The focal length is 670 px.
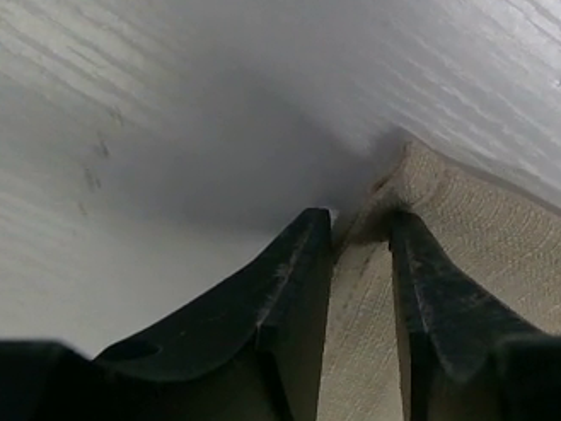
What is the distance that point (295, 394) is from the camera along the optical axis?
0.114 metres

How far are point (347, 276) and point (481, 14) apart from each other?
68mm

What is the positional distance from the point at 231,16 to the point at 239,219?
0.045 metres

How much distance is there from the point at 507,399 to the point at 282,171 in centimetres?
11.2

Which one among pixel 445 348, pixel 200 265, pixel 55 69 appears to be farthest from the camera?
pixel 200 265

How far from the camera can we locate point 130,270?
0.519 ft

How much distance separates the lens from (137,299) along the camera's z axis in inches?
6.38

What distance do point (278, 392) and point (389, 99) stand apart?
66 millimetres

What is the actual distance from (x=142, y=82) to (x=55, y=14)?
2.0 cm

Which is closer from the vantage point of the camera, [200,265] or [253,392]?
[253,392]

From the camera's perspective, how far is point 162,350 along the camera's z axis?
7.9 centimetres

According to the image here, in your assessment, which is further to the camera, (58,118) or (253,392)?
(58,118)

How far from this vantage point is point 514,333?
79 millimetres

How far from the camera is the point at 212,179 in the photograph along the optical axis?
14.7 centimetres

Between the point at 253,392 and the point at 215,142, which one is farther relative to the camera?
the point at 215,142

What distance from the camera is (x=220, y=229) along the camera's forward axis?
153 mm

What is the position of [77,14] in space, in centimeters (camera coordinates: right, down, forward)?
(-3.8, -3.7, 13.0)

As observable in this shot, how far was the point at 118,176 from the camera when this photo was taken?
0.147 metres

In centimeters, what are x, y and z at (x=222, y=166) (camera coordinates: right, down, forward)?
(-1.2, -1.0, 14.6)

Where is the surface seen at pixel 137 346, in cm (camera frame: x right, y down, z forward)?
(-1.6, 1.5, 8.1)

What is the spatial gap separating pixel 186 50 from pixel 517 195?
81mm

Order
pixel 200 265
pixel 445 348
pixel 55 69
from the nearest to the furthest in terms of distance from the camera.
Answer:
1. pixel 445 348
2. pixel 55 69
3. pixel 200 265

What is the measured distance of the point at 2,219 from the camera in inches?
5.95
